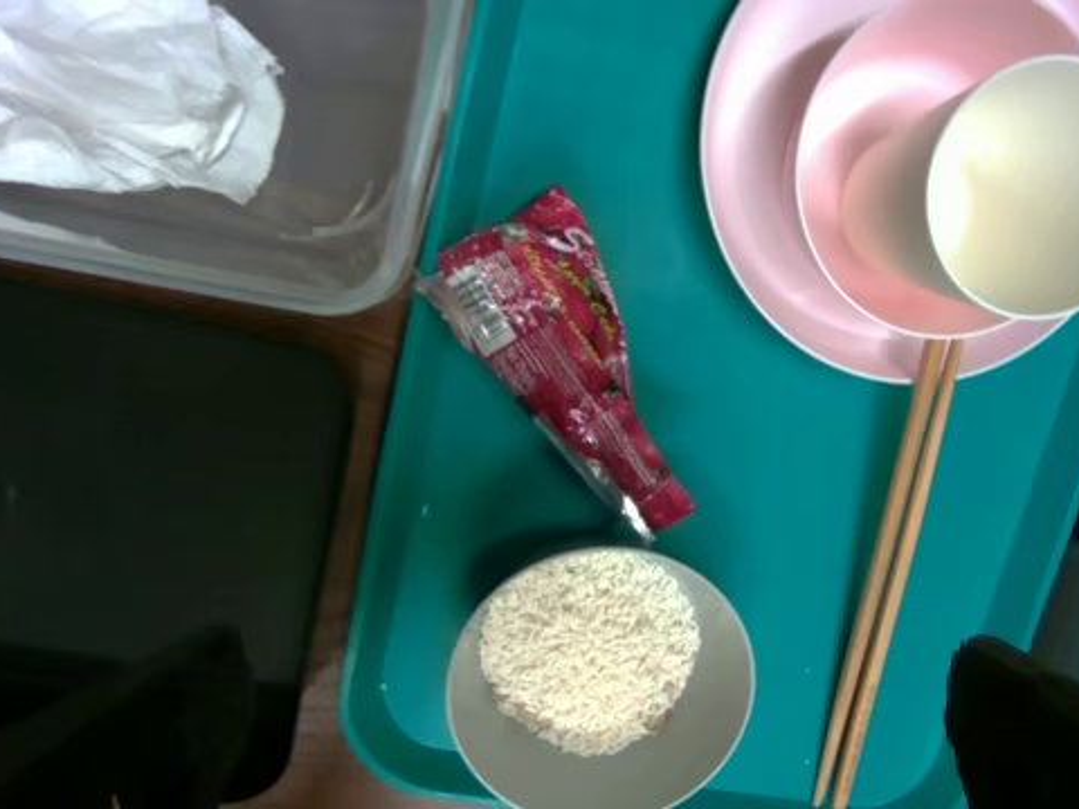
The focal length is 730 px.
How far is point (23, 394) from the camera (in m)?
0.281
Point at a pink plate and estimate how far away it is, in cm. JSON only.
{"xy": [787, 34], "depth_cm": 27.9}
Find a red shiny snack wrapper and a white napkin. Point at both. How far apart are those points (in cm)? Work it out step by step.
Red shiny snack wrapper: pixel (518, 288), depth ≈ 27.3 cm
White napkin: pixel (64, 93), depth ≈ 23.4 cm
Gap in the image plane ≈ 15.4 cm
Depth gap = 27.3 - 23.4 = 3.9 cm
Total distance = sqrt(gap in the image plane^2 + depth gap^2) = sqrt(15.4^2 + 3.9^2) = 15.9 cm
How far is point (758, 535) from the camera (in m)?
0.327
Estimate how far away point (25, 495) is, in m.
0.289
